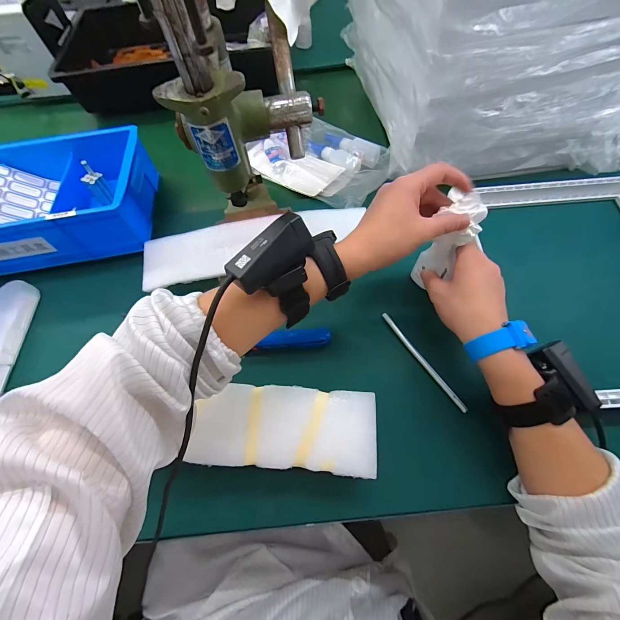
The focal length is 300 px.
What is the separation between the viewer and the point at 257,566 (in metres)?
0.40

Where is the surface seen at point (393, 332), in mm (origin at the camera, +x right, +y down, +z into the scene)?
(111, 30, 395)

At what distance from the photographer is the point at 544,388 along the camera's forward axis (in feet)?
0.90

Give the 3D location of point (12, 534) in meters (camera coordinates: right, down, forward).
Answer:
(-0.151, 0.114, 0.151)

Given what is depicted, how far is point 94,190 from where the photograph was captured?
45.4cm

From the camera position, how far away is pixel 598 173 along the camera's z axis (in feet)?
1.51

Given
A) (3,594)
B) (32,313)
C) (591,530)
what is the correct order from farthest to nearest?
(32,313)
(591,530)
(3,594)

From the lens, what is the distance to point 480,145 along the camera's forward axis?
1.372 feet

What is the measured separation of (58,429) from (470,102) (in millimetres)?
515

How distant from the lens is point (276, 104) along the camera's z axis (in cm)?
27.0

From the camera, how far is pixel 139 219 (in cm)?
44.0

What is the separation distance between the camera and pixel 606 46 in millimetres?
333

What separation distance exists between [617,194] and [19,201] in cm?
92.4

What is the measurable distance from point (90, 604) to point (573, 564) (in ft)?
1.17

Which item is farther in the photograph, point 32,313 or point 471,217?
point 32,313

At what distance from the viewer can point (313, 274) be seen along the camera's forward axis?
261 mm

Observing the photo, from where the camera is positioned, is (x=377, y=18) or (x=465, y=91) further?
(x=377, y=18)

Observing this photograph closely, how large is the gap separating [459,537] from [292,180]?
2.482ft

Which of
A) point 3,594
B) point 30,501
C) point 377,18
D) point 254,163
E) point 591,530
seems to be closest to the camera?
point 3,594

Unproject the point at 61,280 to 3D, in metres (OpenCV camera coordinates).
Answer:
(-0.394, -0.047, 0.472)

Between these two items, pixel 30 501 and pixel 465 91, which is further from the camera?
pixel 465 91

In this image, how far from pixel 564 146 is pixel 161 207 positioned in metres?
0.66

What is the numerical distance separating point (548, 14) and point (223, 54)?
0.33 m
